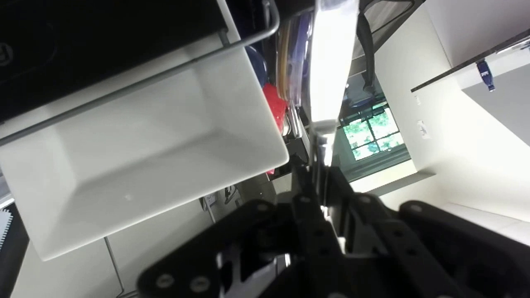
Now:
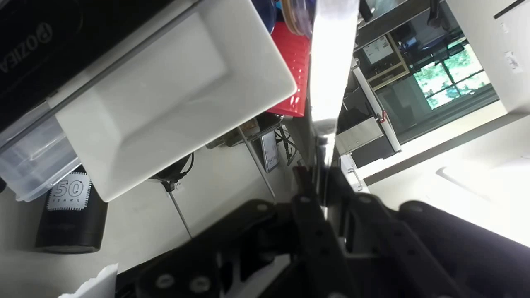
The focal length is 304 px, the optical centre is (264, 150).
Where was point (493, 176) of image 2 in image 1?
hidden
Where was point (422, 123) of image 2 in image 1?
[348, 172]
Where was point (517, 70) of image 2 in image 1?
[426, 137]
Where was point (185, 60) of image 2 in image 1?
[171, 112]
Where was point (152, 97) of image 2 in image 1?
[126, 145]
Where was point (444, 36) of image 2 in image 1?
[370, 98]
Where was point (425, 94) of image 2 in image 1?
[351, 146]
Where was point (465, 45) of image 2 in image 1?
[386, 108]
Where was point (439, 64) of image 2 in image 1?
[365, 122]
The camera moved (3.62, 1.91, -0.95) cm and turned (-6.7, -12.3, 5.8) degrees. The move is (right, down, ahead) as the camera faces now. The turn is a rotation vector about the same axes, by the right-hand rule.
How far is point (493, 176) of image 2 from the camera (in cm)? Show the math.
Match in image 1: hidden, so can't triangulate
Depth by eye ≈ 375.5 cm
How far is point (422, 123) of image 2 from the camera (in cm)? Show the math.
Match in image 1: (348, 172)
Lens distortion: small
Without the rotation = (348, 172) rotated by (6.7, 12.3, -5.8) degrees = (424, 124)
Parallax in x = 424 - 422 = 2 px, too small to triangulate
Depth by eye ≈ 474.9 cm
